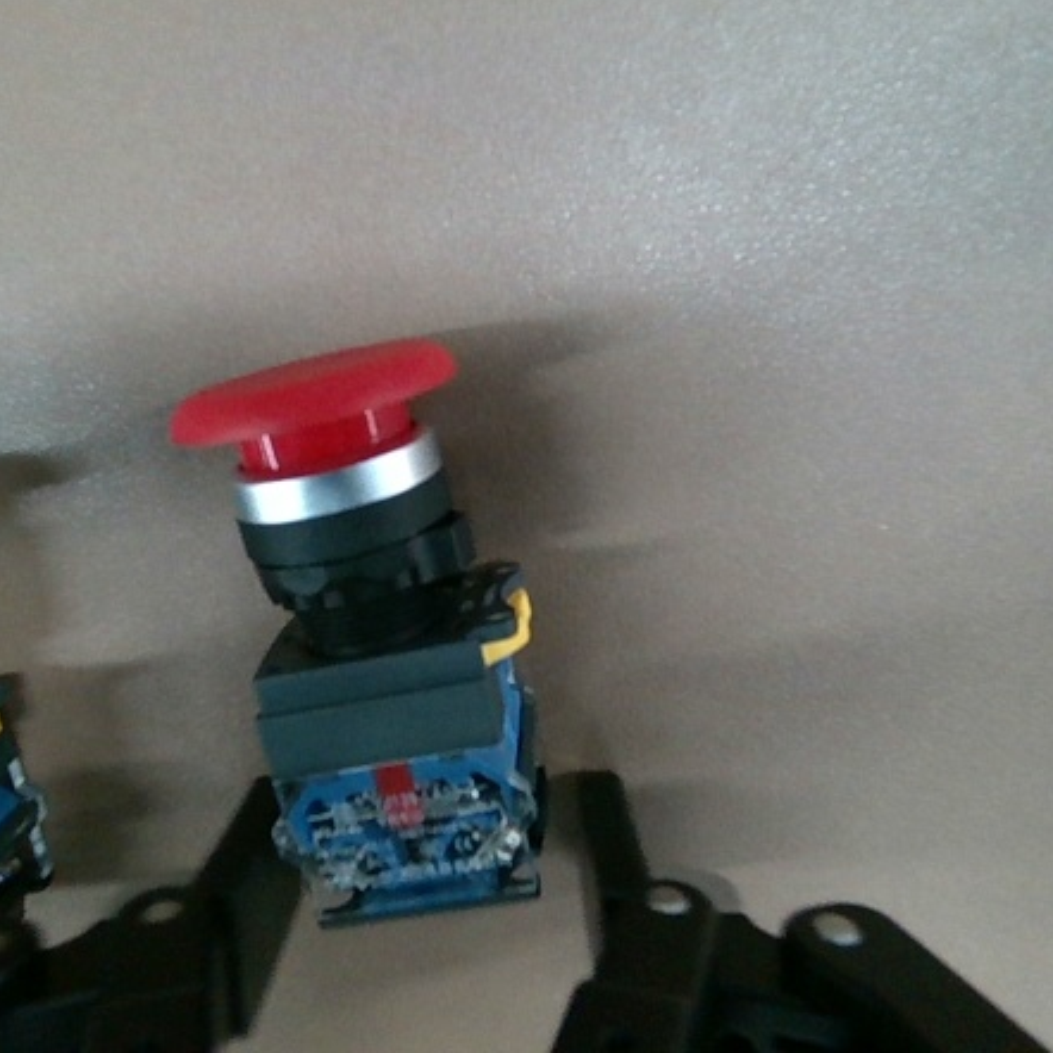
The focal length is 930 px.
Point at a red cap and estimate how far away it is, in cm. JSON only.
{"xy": [329, 410], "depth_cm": 11.7}
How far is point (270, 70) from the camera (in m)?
0.134
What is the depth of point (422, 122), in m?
0.134
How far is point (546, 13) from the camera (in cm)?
12.9
